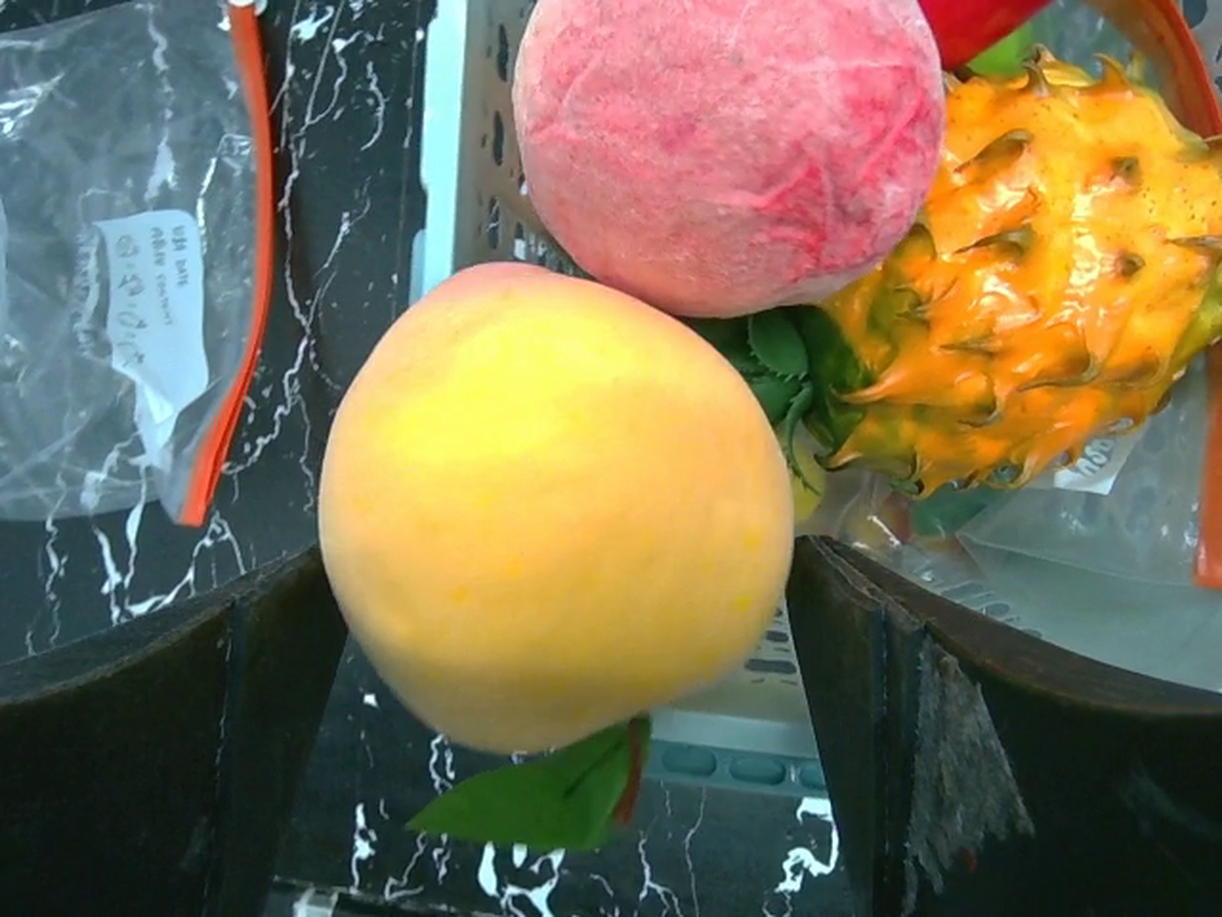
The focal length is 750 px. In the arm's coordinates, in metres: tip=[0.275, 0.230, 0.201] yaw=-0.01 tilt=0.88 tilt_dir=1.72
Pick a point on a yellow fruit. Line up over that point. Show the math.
Yellow fruit: at (556, 449)
Going straight down, the gripper lands at: (571, 550)
Gap right in the picture ≈ 0.010 m
Gap up in the picture ≈ 0.020 m
Picture right, in the arm's axes = (cos(yaw), sin(yaw)) = (cos(-0.01), sin(-0.01)) = (1.000, -0.010)
Picture up, in the arm's axes = (-sin(yaw), cos(yaw)) = (0.010, 1.000)
Move = gap right × picture right + gap up × picture up = 0.010 × (1.000, -0.010) + 0.020 × (0.010, 1.000) = (0.010, 0.020) m
Goal = tip + move = (0.275, 0.230) + (0.010, 0.020) = (0.285, 0.250) m
Length of the move = √(0.010² + 0.020²) = 0.022 m
Lined up already (within 0.02 m)? 0.022 ≥ 0.02, so no
